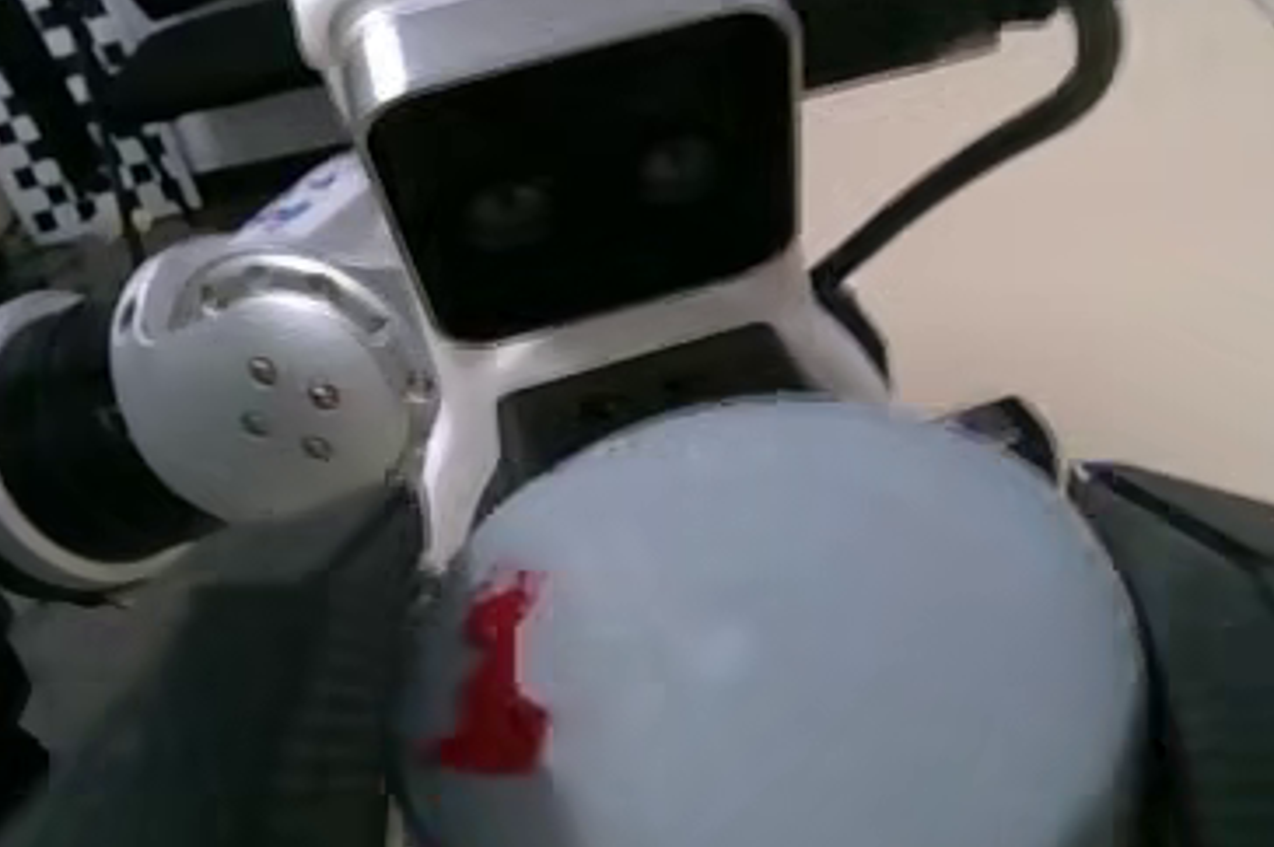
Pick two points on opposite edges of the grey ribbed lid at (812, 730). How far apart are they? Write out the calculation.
Actual size ≈ 4.3 cm
Edges: (411, 689), (1132, 764)
Size in the image = √((1132 − 411)² + (764 − 689)²) = 725 px
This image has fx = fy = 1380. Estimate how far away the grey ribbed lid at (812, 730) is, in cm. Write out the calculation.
Depth = focal length × actual size / size in the image = 1380 × 4.3 / 725 = 8.2 cm
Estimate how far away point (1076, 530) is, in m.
0.090
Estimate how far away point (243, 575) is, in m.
0.079
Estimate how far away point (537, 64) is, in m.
0.120
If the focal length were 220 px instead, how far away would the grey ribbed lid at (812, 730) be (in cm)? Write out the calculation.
Depth = focal length × actual size / size in the image = 220 × 4.3 / 725 = 1.3 cm
